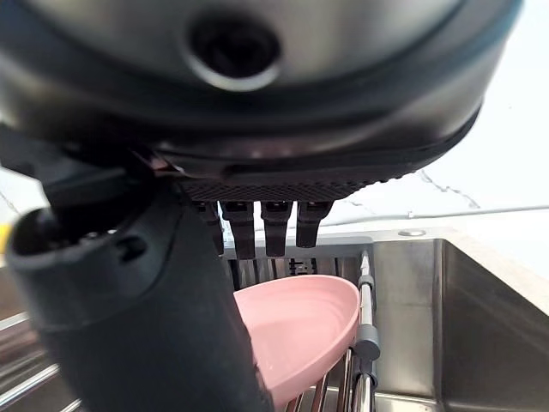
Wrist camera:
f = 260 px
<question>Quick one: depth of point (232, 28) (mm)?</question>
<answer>40mm</answer>
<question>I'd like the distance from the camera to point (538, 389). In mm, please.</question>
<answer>138mm</answer>
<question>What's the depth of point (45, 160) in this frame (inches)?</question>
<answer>2.0in</answer>
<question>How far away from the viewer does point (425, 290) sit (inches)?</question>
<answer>11.7in</answer>
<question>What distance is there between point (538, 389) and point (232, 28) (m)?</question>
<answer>0.221m</answer>
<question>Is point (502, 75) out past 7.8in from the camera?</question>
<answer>yes</answer>
